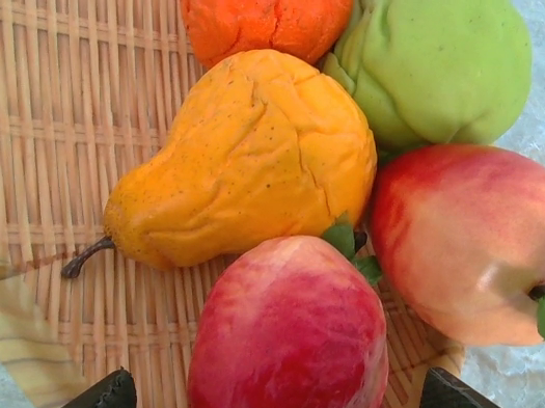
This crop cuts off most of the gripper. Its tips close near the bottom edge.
Do I correct left or right to get aligned with the wrinkled green fruit at (436, 72)? Right
How far is the woven tray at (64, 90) displaced sideways from the gripper fingers? I need it in meters. Left 0.08 m
Estimate depth: the wrinkled green fruit at (436, 72). I need it in meters. About 0.12 m
Would the hand remain short of the woven tray following a 0.07 m forward move along its axis? Yes
In this image, is the red fruit at (289, 368) less than 0.03 m from the tips of the fingers? Yes
